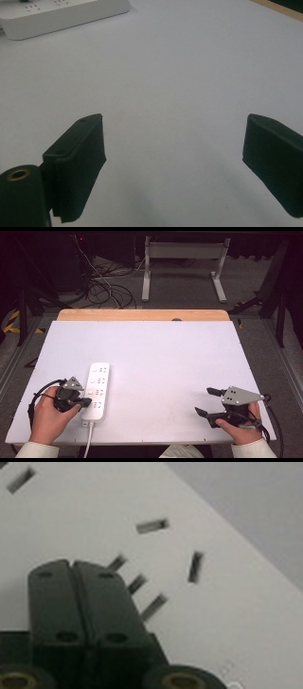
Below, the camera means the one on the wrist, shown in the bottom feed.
Q1. Tell me which of the spot at pixel (130,509) and the spot at pixel (109,683) is more distant from the lens. Reply in plain English.
A1. Of the spot at pixel (130,509) and the spot at pixel (109,683), the more distant from the viewpoint is the spot at pixel (130,509).

Q2. Who is nearer to the camera, the spot at pixel (297,490) or the spot at pixel (281,673)? Reply in plain English.
A2. Between the spot at pixel (281,673) and the spot at pixel (297,490), the nearer to the camera turns out to be the spot at pixel (281,673).

Q3. Give me the depth of the spot at pixel (139,486). [inches] Reply in plain English.
A3. In this image, the depth of the spot at pixel (139,486) is roughly 4.9 inches.

Q4. How far from the camera would you say the spot at pixel (63,657) is in inches? Reply in plain English.
A4. From the viewpoint of this photo, the spot at pixel (63,657) is 3.1 inches away.

Q5. need distance the spot at pixel (139,486) to the spot at pixel (109,683)
[inches] Reply in plain English.
A5. Measured point to point, the spot at pixel (139,486) and the spot at pixel (109,683) are 2.3 inches apart.

